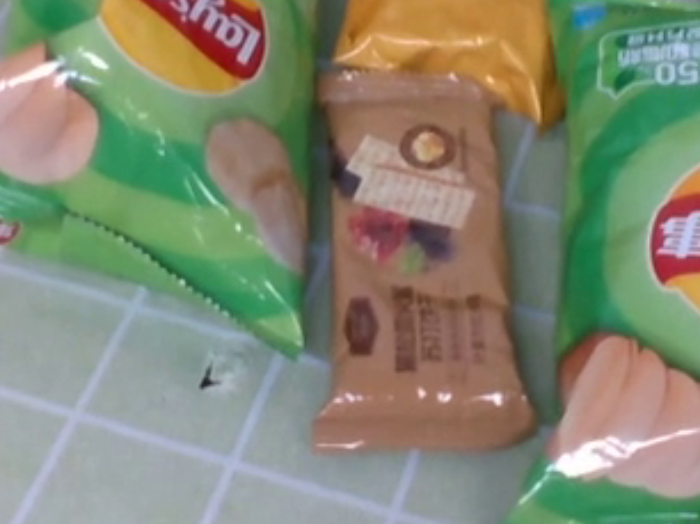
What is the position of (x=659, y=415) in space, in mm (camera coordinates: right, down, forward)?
(79, 39, 353)

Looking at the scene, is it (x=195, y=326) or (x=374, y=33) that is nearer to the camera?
(x=195, y=326)

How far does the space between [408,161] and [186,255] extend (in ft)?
0.264

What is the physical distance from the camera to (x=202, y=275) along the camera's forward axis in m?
0.402

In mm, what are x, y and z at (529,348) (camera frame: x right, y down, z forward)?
(54, 26, 415)

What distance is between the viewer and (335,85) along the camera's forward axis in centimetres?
45.9

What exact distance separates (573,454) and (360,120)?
143 millimetres

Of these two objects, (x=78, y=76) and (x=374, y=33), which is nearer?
(x=78, y=76)

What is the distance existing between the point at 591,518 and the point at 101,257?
16.2 cm

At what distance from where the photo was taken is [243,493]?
385mm

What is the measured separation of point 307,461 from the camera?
1.284ft

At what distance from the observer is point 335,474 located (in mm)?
389

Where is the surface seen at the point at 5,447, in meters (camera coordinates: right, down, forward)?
(-0.096, 0.052, 0.392)

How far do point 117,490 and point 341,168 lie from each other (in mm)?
122

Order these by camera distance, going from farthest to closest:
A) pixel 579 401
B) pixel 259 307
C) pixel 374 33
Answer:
pixel 374 33 → pixel 259 307 → pixel 579 401

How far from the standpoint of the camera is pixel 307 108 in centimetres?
43.9

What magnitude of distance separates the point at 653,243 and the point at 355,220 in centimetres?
9.3

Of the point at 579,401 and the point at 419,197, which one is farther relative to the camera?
the point at 419,197

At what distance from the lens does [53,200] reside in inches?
15.82

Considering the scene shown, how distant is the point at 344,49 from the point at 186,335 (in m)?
0.117

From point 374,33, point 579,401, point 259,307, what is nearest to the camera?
point 579,401

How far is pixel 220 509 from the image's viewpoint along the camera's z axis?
382 millimetres

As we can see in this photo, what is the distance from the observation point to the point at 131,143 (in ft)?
1.283
